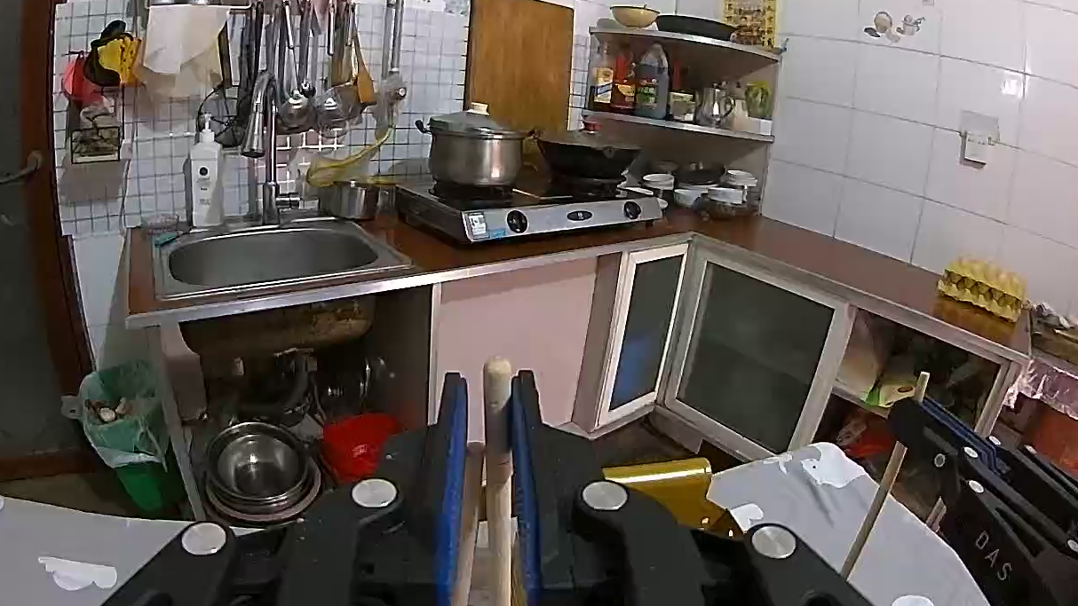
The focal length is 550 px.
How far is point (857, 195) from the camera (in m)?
1.616
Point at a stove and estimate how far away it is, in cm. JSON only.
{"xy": [529, 208], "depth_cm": 130.3}
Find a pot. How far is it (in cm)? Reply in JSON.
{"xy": [475, 148], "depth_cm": 130.2}
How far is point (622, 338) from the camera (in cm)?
155.5
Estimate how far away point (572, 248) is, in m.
1.314
